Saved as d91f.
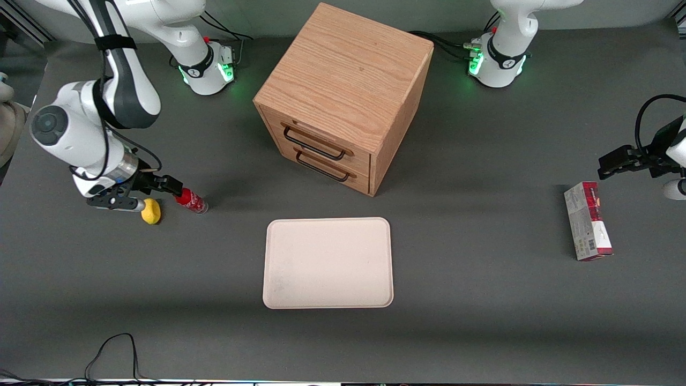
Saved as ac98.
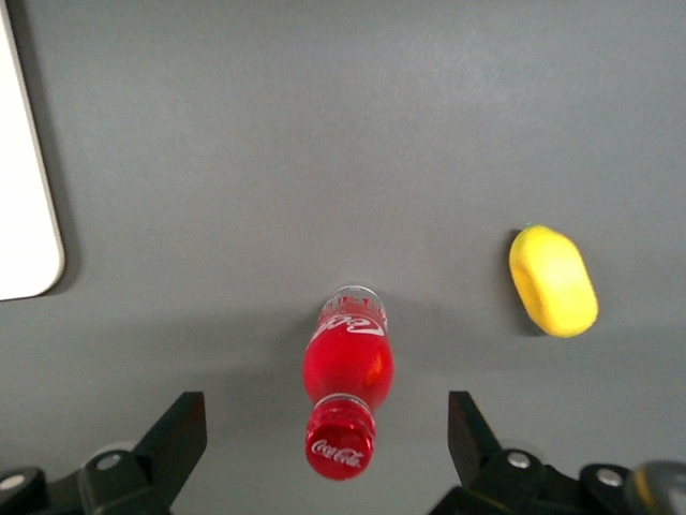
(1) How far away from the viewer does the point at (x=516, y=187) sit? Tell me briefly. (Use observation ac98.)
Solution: The depth is 32.5 cm.
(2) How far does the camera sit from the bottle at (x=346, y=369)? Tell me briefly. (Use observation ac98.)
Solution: Somewhere near 19.3 cm.
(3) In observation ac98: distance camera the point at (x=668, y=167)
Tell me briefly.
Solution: About 32.1 cm.
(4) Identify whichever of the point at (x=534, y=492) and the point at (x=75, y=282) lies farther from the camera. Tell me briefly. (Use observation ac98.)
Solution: the point at (x=75, y=282)
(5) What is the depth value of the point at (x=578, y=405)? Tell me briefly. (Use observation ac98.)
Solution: Depth: 35.0 cm.
